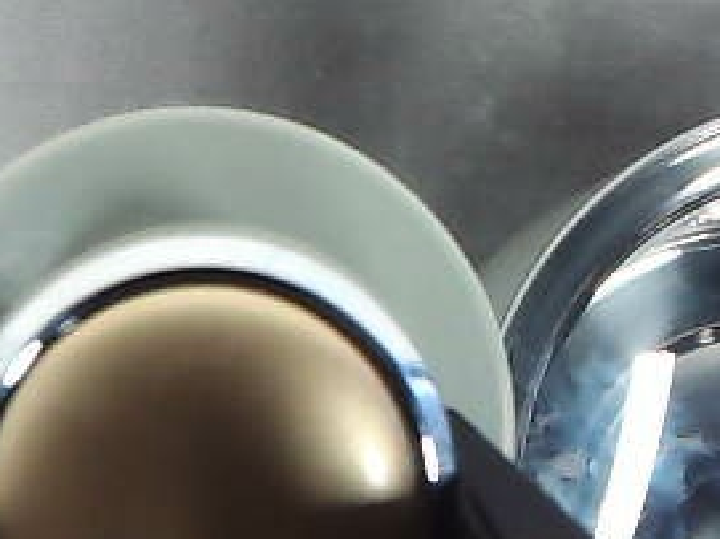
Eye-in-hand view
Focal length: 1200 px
Judging by depth only, is the surface at [431, 240] nearer to the viewer than the surface at [290, 311]? True or false?
false
Judging by depth only, is the surface at [280, 139] nearer to the viewer than the surface at [213, 468]? True or false?
false
Judging by depth only, is the surface at [264, 163] nearer to the viewer than the surface at [654, 492]? True or false?
true
From the surface at [280, 139], how far is the surface at [431, 240]?
2.1 centimeters
For this image, determine the depth of the surface at [638, 290].
41.8 centimeters
What is the true 3D distance from the surface at [213, 468] to the surface at [264, 163]?
3.4 centimeters
Distance, the surface at [290, 311] to the surface at [638, 290]?
33.0 centimeters
